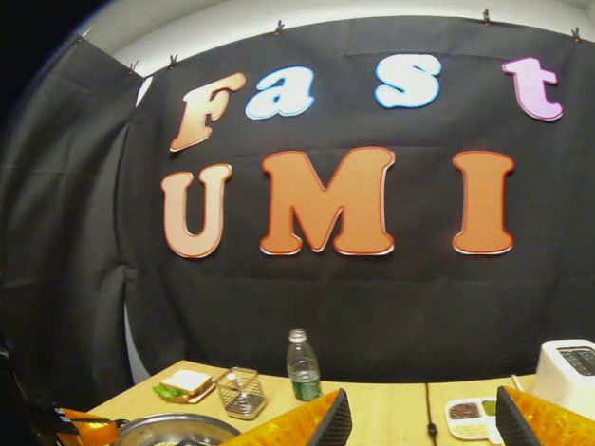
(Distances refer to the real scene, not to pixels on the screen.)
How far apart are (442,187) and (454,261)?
0.231 meters

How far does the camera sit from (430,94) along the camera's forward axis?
0.783 metres

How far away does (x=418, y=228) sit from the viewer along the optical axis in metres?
0.752

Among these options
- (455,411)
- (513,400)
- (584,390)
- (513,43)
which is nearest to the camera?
(513,400)

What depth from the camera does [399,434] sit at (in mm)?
428

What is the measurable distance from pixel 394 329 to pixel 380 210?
373mm

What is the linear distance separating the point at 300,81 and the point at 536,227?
0.893 meters

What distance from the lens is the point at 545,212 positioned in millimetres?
624

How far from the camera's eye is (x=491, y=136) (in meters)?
0.704

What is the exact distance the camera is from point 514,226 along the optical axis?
2.153 feet

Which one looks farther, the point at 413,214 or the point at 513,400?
the point at 413,214

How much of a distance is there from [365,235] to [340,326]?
29.8 centimetres

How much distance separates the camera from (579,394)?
0.228m

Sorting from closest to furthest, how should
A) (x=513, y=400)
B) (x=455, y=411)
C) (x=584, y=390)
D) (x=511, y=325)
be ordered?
(x=513, y=400) < (x=584, y=390) < (x=455, y=411) < (x=511, y=325)

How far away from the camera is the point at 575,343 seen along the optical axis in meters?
0.344

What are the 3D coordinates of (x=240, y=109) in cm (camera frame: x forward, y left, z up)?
(95.9, 22.7, 42.6)

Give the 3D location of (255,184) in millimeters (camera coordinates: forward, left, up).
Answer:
(907, 131, 129)

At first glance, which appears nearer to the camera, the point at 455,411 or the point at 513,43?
the point at 455,411

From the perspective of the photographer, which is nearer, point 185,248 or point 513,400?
point 513,400

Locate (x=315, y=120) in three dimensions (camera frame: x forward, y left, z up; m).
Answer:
(0.885, -0.031, 0.349)

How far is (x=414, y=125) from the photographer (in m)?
0.787

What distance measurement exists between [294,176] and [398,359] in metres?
0.659

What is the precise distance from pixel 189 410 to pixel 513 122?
1.273 m
